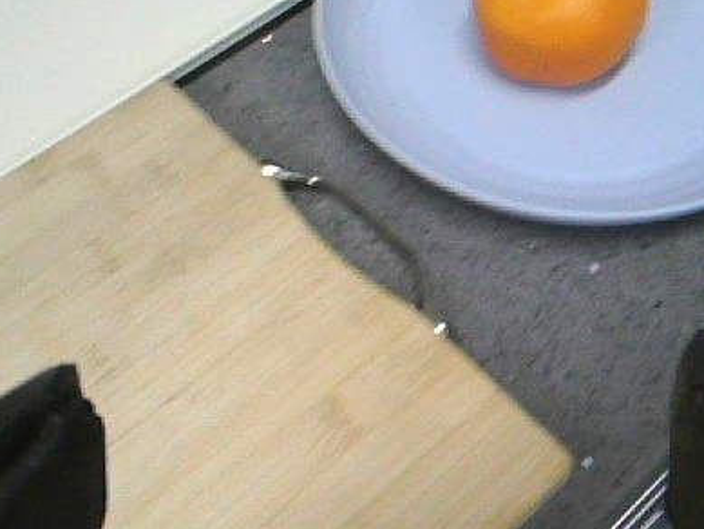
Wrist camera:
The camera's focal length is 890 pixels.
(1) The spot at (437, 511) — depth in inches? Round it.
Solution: 11
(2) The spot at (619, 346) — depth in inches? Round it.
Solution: 13
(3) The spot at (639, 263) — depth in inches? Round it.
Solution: 13
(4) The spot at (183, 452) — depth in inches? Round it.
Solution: 12
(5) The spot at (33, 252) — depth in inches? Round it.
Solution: 14
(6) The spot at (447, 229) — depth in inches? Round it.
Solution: 14
